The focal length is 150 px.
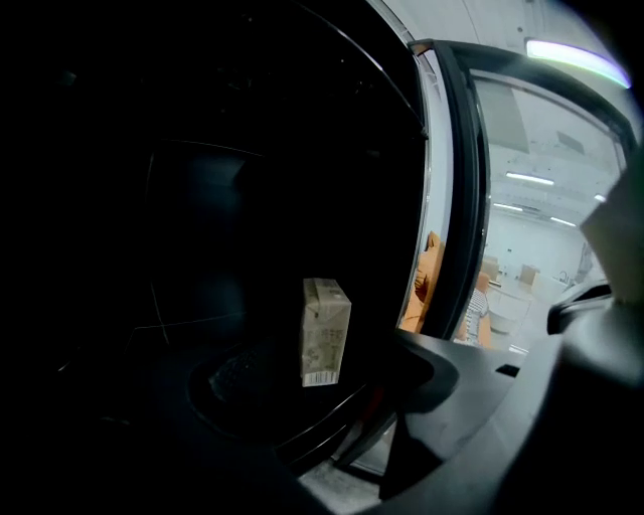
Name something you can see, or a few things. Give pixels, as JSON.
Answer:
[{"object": "small pale carton", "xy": [325, 331]}]

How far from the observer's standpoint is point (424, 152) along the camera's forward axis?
0.107 metres

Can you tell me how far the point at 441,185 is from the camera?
1.354 meters
